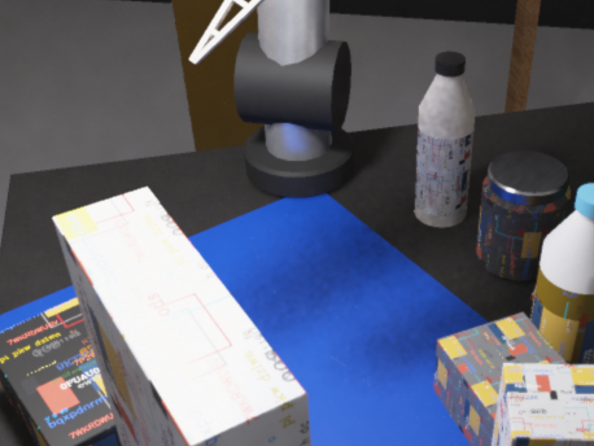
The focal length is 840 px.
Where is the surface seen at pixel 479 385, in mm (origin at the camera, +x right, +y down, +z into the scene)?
(143, 127, 647)

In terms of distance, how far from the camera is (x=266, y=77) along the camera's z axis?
3.016 ft

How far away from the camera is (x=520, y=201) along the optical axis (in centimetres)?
78.7

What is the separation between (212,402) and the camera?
363mm

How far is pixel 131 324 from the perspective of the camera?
40.6 centimetres

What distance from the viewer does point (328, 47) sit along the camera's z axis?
0.918 metres

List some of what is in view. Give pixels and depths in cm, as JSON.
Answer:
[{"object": "jar", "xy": [520, 211], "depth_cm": 79.0}]

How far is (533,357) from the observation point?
2.192ft

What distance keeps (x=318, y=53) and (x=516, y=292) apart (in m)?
0.327

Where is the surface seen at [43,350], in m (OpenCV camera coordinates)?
(-0.207, 0.105, 0.707)

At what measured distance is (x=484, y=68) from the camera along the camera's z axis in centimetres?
279.8

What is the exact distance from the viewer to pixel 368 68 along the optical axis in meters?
2.831
